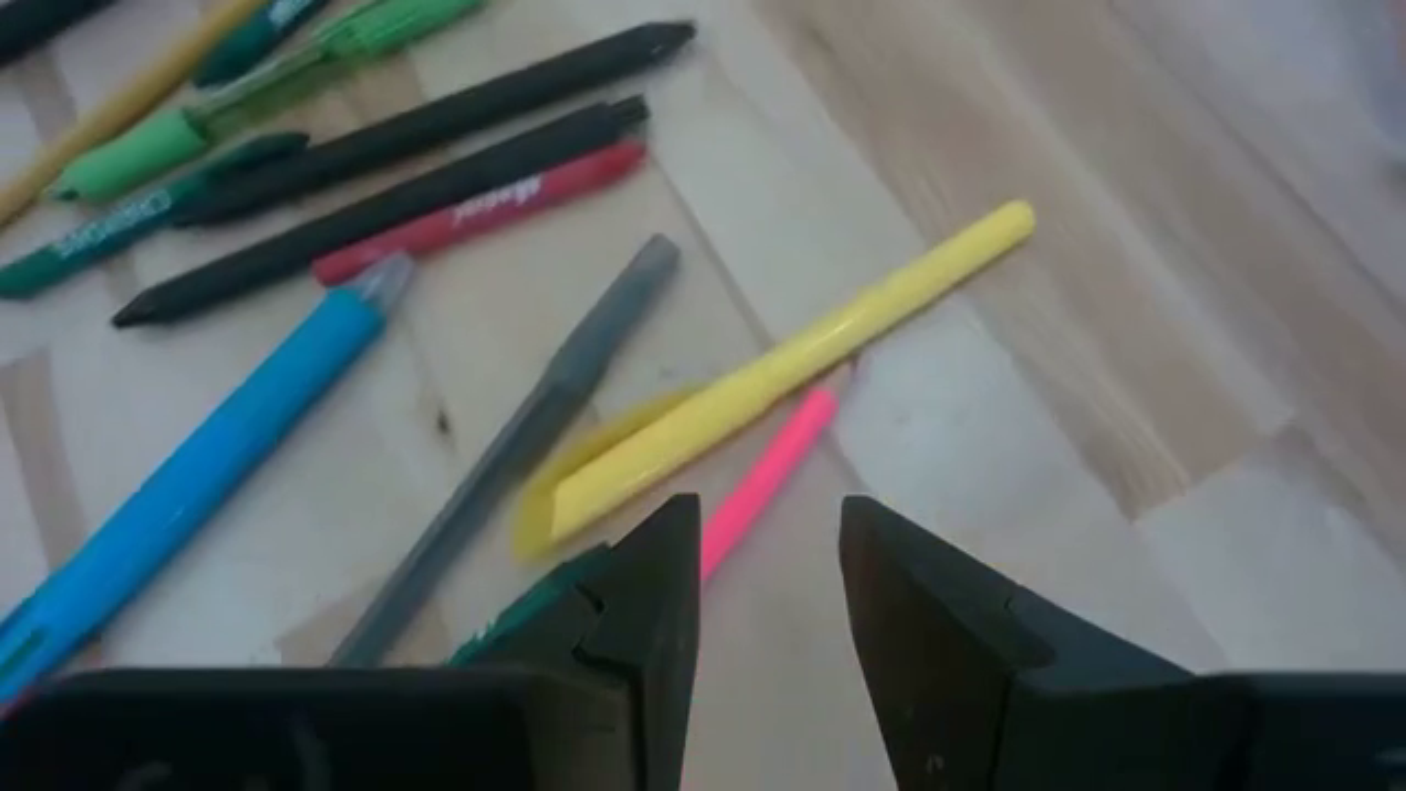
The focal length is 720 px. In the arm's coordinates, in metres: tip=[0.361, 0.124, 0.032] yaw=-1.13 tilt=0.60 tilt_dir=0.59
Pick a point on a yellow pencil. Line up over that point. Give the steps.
Yellow pencil: at (730, 405)
Going straight down, the gripper lands at: (778, 531)
Gap right in the picture ≈ -0.010 m
Gap up in the picture ≈ 0.027 m
Picture right, in the arm's axes = (cos(yaw), sin(yaw)) = (cos(-1.13), sin(-1.13)) = (0.427, -0.904)
Picture up, in the arm's axes = (-sin(yaw), cos(yaw)) = (0.904, 0.427)
Move = gap right × picture right + gap up × picture up = -0.010 × (0.427, -0.904) + 0.027 × (0.904, 0.427) = (0.020, 0.021) m
Target = tip + move = (0.361, 0.124) + (0.020, 0.021) = (0.381, 0.145) m
Distance to move = √(0.020² + 0.021²) = 0.029 m
Lined up before the move (within 0.02 m)? 0.029 ≥ 0.02, so no
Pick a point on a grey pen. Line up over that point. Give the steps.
Grey pen: at (574, 374)
Going straight down, the gripper lands at: (778, 531)
Gap right in the picture ≈ -0.045 m
Gap up in the picture ≈ 0.036 m
Picture right, in the arm's axes = (cos(yaw), sin(yaw)) = (cos(-1.13), sin(-1.13)) = (0.427, -0.904)
Picture up, in the arm's axes = (-sin(yaw), cos(yaw)) = (0.904, 0.427)
Move = gap right × picture right + gap up × picture up = -0.045 × (0.427, -0.904) + 0.036 × (0.904, 0.427) = (0.013, 0.056) m
Target = tip + move = (0.361, 0.124) + (0.013, 0.056) = (0.374, 0.180) m
Distance to move = √(0.013² + 0.056²) = 0.057 m
Lined up before the move (within 0.02 m)? 0.057 ≥ 0.02, so no
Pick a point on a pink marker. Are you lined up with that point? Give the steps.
Pink marker: at (802, 429)
Going straight down, the gripper lands at: (778, 531)
Gap right in the picture ≈ 0.006 m
Gap up in the picture ≈ 0.023 m
Picture right, in the arm's axes = (cos(yaw), sin(yaw)) = (cos(-1.13), sin(-1.13)) = (0.427, -0.904)
Picture up, in the arm's axes = (-sin(yaw), cos(yaw)) = (0.904, 0.427)
Move = gap right × picture right + gap up × picture up = 0.006 × (0.427, -0.904) + 0.023 × (0.904, 0.427) = (0.023, 0.004) m
Target = tip + move = (0.361, 0.124) + (0.023, 0.004) = (0.384, 0.128) m
Distance to move = √(0.023² + 0.004²) = 0.023 m
Lined up (within 0.02 m)? 0.023 ≥ 0.02, so no
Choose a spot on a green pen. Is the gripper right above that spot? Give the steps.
Green pen: at (119, 229)
Going straight down, the gripper lands at: (778, 531)
Gap right in the picture ≈ -0.170 m
Gap up in the picture ≈ 0.078 m
Picture right, in the arm's axes = (cos(yaw), sin(yaw)) = (cos(-1.13), sin(-1.13)) = (0.427, -0.904)
Picture up, in the arm's axes = (-sin(yaw), cos(yaw)) = (0.904, 0.427)
Move = gap right × picture right + gap up × picture up = -0.170 × (0.427, -0.904) + 0.078 × (0.904, 0.427) = (-0.002, 0.187) m
Target = tip + move = (0.361, 0.124) + (-0.002, 0.187) = (0.359, 0.311) m
Distance to move = √((-0.002)² + 0.187²) = 0.187 m
Lined up (within 0.02 m)? 0.187 ≥ 0.02, so no
